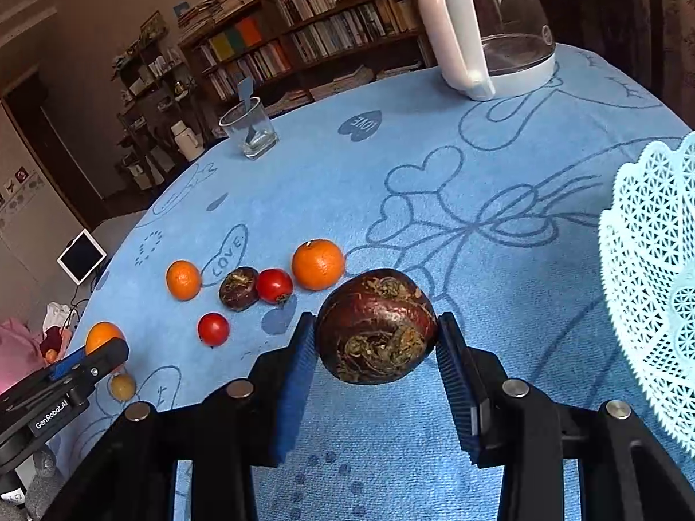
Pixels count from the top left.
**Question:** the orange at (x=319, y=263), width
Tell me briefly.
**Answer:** 39 millimeters wide.

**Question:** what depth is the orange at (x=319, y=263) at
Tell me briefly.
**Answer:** It's roughly 251 millimeters from the lens.

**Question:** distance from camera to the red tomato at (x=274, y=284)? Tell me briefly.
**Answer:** 261 millimeters or so.

